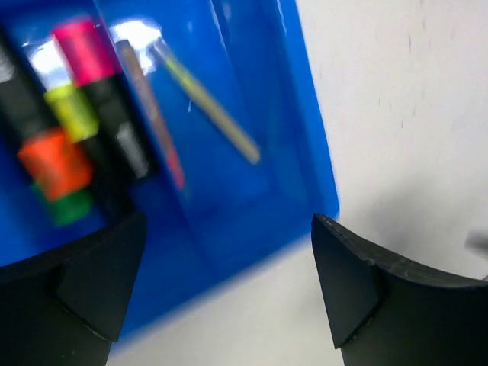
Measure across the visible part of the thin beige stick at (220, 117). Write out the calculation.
True size ≈ 11.7 cm
Edge pixels: (153, 44), (259, 160)
Size in the image = sqrt((259 - 153)^2 + (160 - 44)^2) = 157 px
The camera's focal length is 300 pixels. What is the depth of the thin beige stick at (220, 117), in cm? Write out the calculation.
Depth = focal length * true size / size in the image = 300 * 11.7 / 157 = 22.4 cm
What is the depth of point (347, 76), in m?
0.272
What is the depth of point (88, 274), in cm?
9.3
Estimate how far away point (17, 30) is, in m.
0.172
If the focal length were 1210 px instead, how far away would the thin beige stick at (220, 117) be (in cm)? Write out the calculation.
Depth = focal length * true size / size in the image = 1210 * 11.7 / 157 = 90.2 cm
